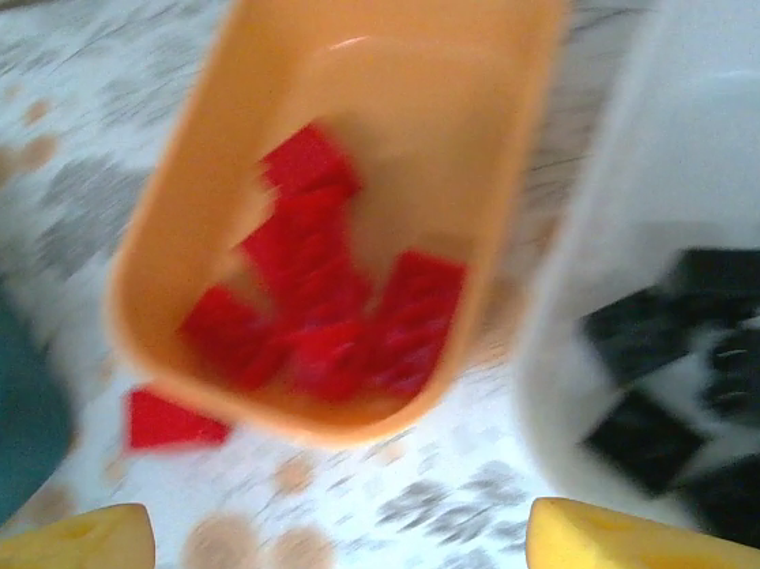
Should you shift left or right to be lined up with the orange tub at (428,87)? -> Right
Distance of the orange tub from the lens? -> 29.7 centimeters
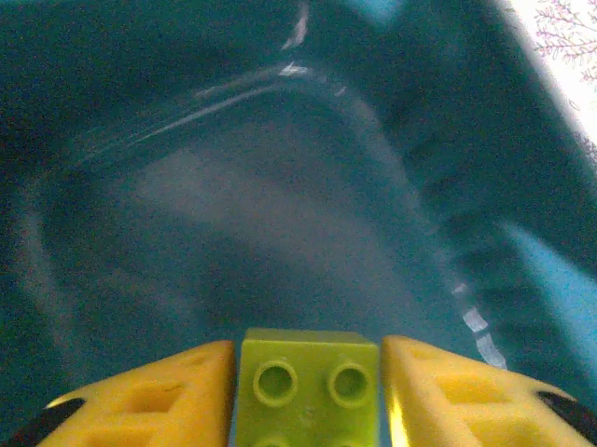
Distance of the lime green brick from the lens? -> 7.7 centimeters
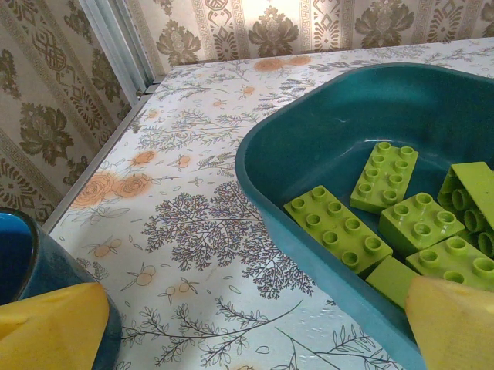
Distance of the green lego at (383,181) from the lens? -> 20.5 centimeters
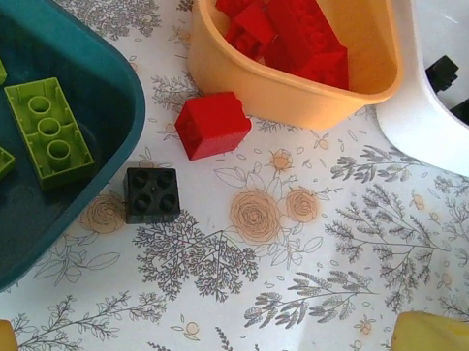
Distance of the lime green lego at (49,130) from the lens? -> 23.1 centimeters
